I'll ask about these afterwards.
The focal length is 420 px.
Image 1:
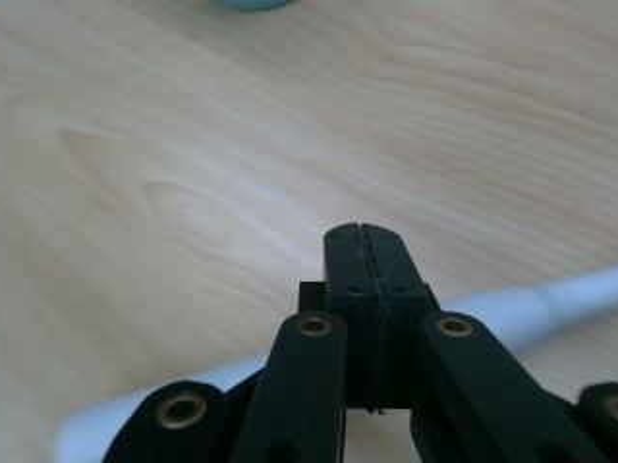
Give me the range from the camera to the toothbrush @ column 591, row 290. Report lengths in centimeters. 13.9
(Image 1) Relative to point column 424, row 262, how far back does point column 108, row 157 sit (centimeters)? 3.9
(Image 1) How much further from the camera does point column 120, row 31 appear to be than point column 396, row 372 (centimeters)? 14.3
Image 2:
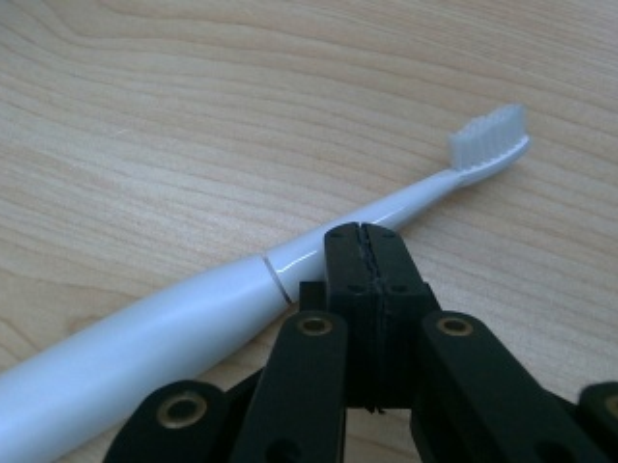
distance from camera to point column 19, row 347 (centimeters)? 12.3
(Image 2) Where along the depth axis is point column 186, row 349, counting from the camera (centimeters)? 9.2
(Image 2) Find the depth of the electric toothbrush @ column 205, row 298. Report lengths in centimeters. 10.7
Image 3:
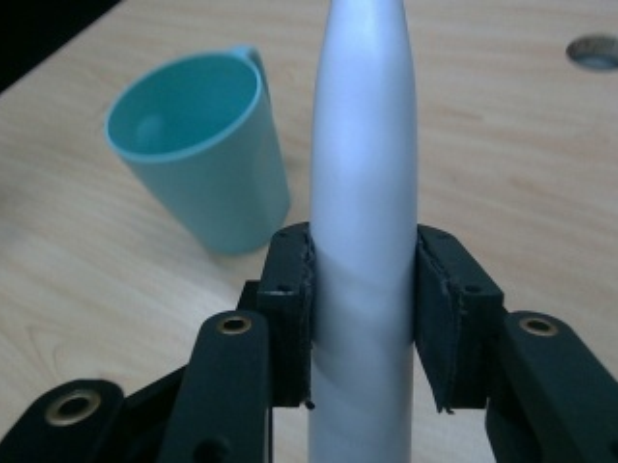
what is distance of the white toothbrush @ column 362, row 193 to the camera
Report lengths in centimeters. 8.8
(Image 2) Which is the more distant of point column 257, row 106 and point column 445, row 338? point column 257, row 106
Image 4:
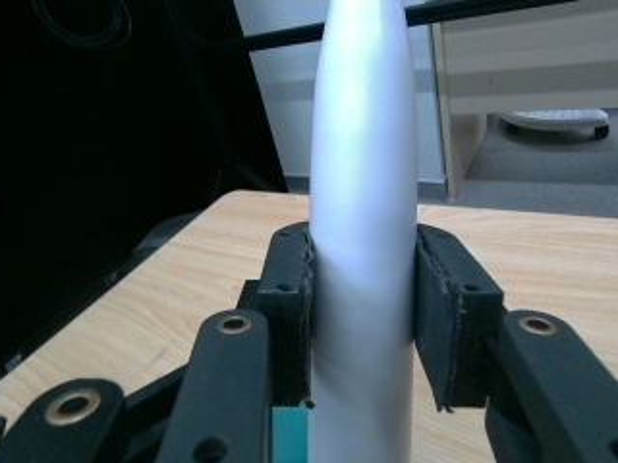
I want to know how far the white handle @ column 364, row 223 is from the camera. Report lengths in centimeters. 8.9
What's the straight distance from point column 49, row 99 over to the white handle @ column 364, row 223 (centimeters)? 118.6
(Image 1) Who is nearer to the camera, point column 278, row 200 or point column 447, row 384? point column 447, row 384
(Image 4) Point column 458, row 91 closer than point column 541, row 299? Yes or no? no
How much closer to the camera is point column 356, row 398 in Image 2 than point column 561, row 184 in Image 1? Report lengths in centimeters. 7.5
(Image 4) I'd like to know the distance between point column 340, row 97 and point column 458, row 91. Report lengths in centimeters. 135.6
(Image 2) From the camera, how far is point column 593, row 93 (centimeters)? 13.6
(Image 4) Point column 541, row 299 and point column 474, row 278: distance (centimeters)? 29.7
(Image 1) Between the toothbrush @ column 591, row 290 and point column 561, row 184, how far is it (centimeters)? 4.2
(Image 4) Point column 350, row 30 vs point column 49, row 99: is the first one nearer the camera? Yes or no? yes
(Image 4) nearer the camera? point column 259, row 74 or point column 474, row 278 point column 474, row 278
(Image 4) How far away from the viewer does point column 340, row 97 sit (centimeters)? 8.8
